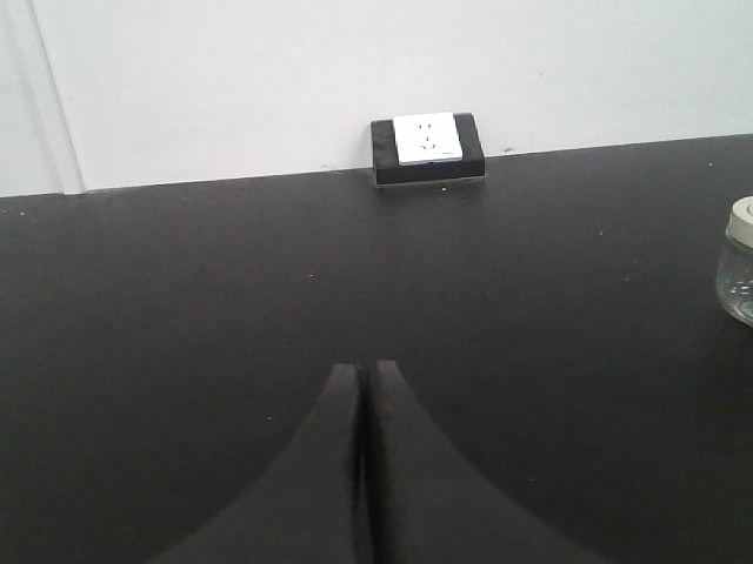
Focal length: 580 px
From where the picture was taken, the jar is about 421 mm away.
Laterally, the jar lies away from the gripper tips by 268 mm to the right.
